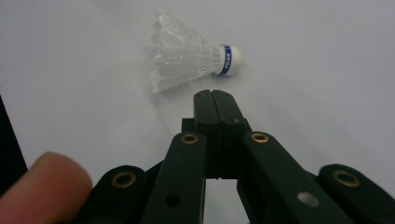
Order the surface at (113, 150) and the surface at (249, 184) by distance to the camera: which is closest?

The surface at (249, 184)

Order the shuttlecock at (189, 51) and the surface at (140, 61) by distance to the camera: which is closest?

The shuttlecock at (189, 51)

Order the surface at (388, 136) and the surface at (45, 63) by distance to the camera: which is closest?

The surface at (388, 136)

